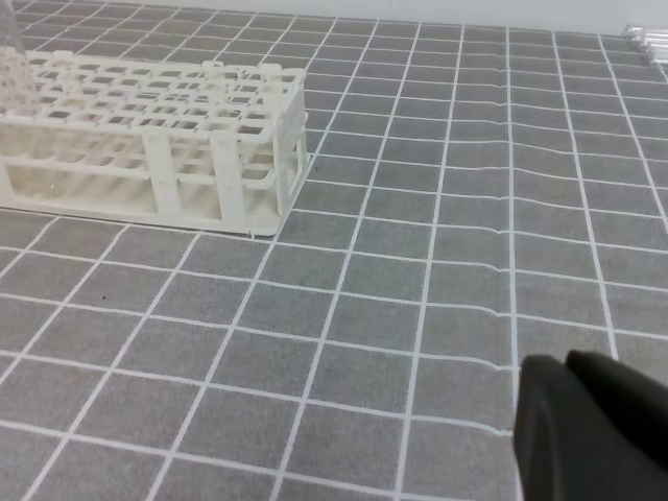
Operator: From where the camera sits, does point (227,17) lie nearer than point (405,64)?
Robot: No
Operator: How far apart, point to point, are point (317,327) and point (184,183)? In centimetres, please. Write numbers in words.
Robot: Thirteen centimetres
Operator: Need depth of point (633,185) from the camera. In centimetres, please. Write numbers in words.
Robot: Forty-four centimetres
